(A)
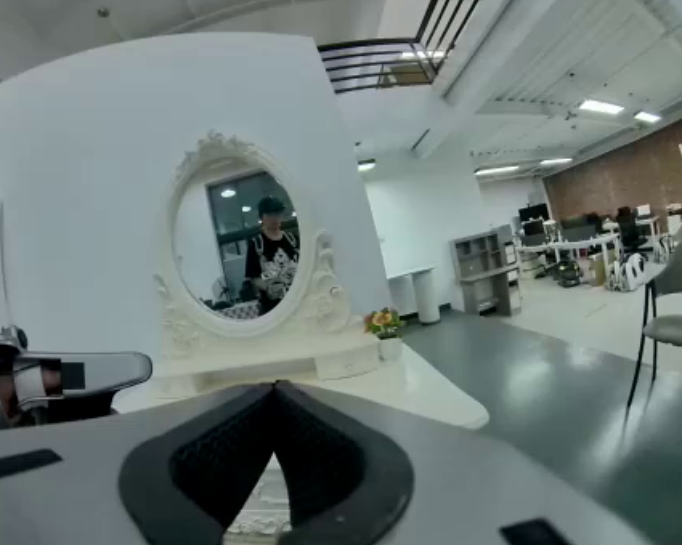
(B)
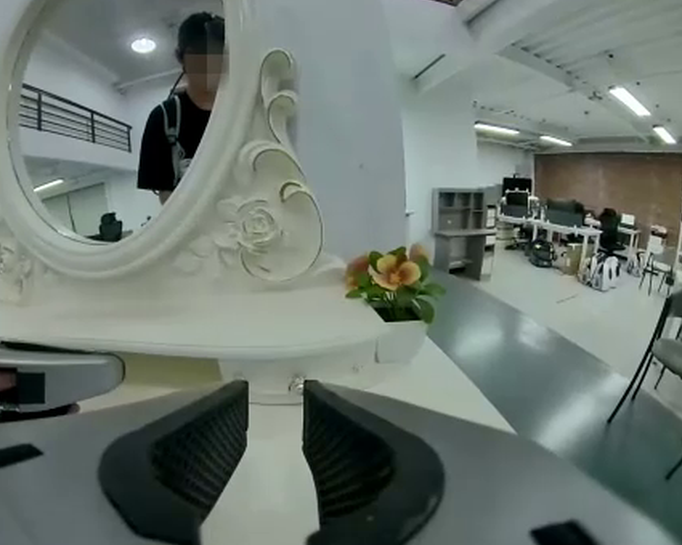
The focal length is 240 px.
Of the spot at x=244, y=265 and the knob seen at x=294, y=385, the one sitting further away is the spot at x=244, y=265.
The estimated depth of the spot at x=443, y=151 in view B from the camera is 3208mm.
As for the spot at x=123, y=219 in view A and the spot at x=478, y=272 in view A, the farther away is the spot at x=478, y=272 in view A.
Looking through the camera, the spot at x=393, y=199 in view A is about 3593mm away.
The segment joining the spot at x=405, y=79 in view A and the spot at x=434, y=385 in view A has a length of 3242mm.
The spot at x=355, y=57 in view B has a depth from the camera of 268mm.
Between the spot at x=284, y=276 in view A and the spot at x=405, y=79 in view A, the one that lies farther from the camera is the spot at x=405, y=79 in view A.
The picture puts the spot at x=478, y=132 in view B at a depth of 3430mm.
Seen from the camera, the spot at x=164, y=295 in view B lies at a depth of 269mm.
